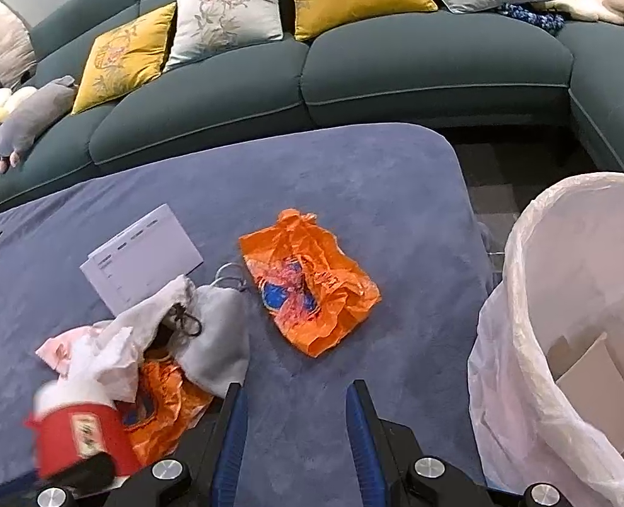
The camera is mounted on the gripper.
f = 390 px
Input: what depth is point (348, 11) at
Options: 100.8 centimeters | 478.1 centimeters | 219.5 centimeters | 46.3 centimeters
Output: 100.8 centimeters
Input: How much farther away does point (52, 27) sit than point (486, 482)?
Options: 230.8 centimeters | 119.5 centimeters
Output: 119.5 centimeters
Input: Out of point (526, 221) and point (81, 325), which is closer in?
Options: point (526, 221) | point (81, 325)
Output: point (526, 221)
Input: Quick one: depth of point (120, 137)?
Options: 255.5 centimeters | 164.3 centimeters | 105.7 centimeters
Output: 105.7 centimeters
